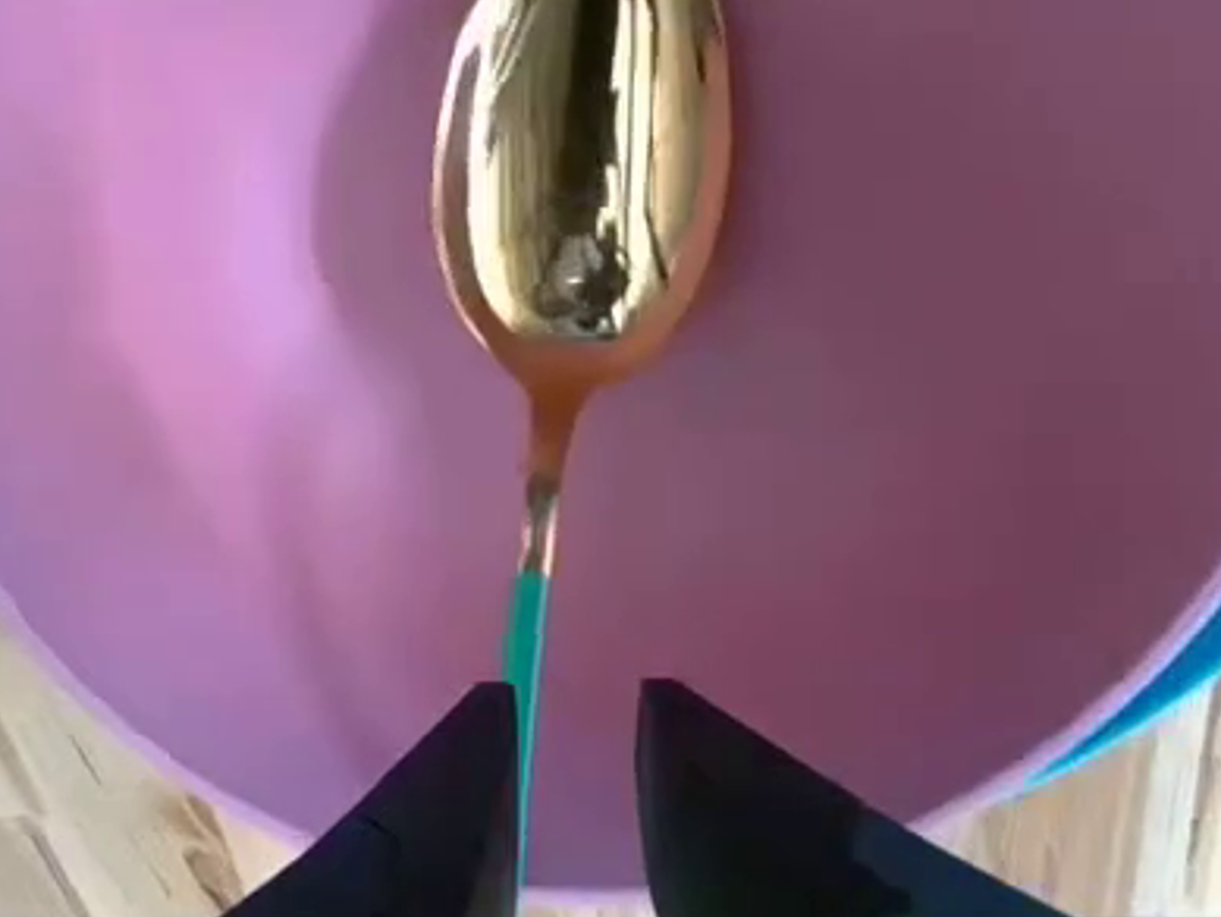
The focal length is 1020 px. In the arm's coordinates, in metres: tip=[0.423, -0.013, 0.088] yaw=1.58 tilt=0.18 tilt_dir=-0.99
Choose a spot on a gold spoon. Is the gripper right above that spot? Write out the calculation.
Gold spoon: at (585, 171)
Spot straight below the gripper: (607, 520)
Error right in the image ≈ -0.005 m
Error up in the image ≈ 0.051 m
Image right, in the arm's axes = (cos(yaw), sin(yaw)) = (cos(1.58), sin(1.58)) = (-0.009, 1.000)
Image up, in the arm's axes = (-sin(yaw), cos(yaw)) = (-1.000, -0.009)
Move = error right × image right + error up × image up = -0.005 × (-0.009, 1.000) + 0.051 × (-1.000, -0.009) = (-0.051, -0.005) m
Goal = tip + move = (0.423, -0.013) + (-0.051, -0.005) = (0.372, -0.018) m
Distance to move = √((-0.051)² + (-0.005)²) = 0.051 m
Lined up (within 0.02 m)? 0.051 ≥ 0.02, so no
